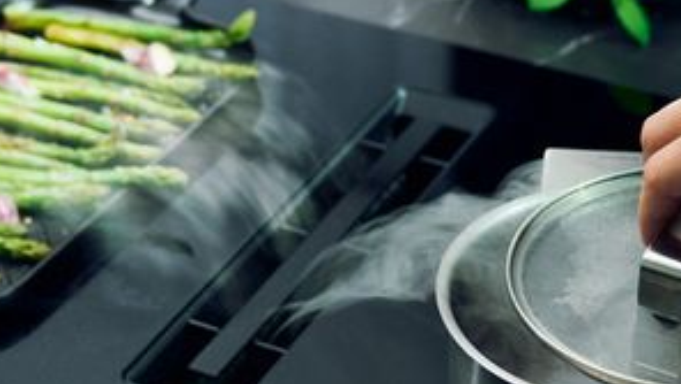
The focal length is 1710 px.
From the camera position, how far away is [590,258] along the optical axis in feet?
3.40

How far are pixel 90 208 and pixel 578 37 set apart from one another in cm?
53

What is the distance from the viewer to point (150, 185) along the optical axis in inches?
53.3

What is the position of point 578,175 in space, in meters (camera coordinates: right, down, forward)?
(0.15, -0.01, 1.12)

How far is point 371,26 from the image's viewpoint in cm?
158

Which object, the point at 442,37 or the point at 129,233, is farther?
the point at 442,37

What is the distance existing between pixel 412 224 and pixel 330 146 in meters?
0.14

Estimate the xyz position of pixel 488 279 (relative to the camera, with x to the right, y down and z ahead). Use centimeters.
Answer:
(9, 5, 105)

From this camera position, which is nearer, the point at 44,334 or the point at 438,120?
the point at 44,334

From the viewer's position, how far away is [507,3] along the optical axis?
167 centimetres

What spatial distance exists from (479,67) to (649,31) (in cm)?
19

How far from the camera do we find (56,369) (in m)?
1.18

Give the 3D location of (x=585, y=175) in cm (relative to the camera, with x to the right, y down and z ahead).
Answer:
(16, -1, 112)

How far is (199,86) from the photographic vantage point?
148 cm

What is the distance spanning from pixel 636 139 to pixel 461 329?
18.8 inches

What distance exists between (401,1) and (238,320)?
546mm

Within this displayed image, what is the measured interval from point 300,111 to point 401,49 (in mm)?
128

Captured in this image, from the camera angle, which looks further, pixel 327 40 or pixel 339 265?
pixel 327 40

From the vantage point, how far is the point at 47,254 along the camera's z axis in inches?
49.9

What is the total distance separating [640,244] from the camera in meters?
1.04

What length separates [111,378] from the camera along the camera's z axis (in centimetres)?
117
